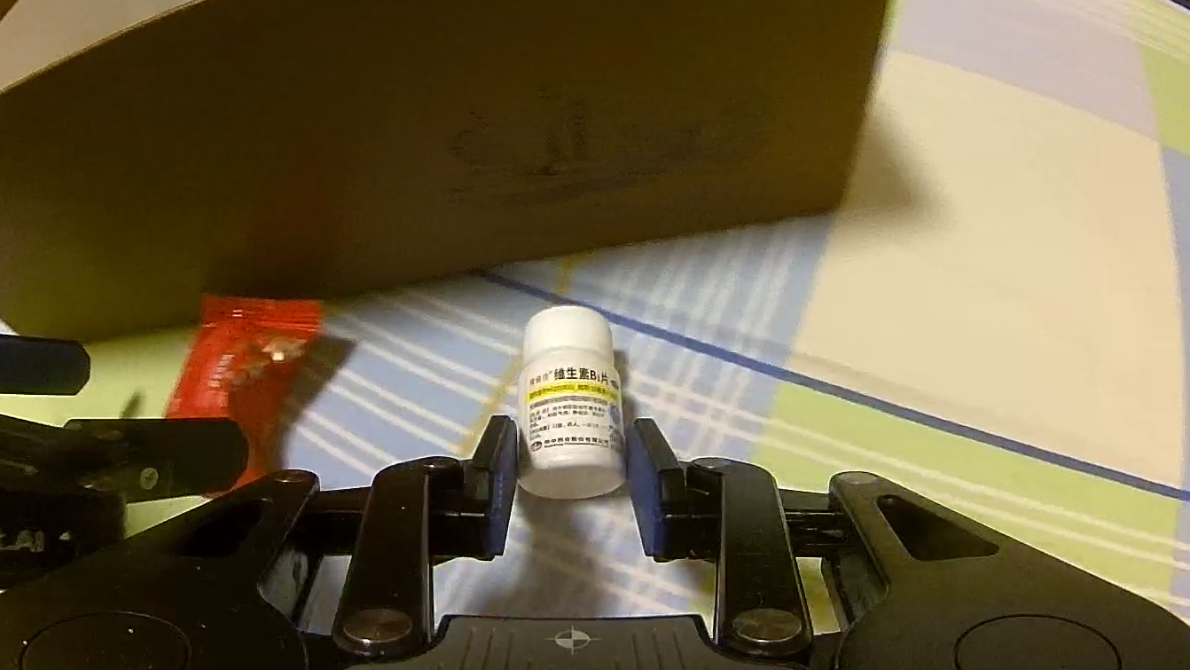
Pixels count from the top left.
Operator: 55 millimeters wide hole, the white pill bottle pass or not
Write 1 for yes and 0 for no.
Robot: 1
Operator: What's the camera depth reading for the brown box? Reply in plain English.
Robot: About 168 millimeters from the camera.
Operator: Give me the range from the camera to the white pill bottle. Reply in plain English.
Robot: The depth is 136 millimeters.
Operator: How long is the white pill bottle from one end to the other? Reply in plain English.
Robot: 44 millimeters.
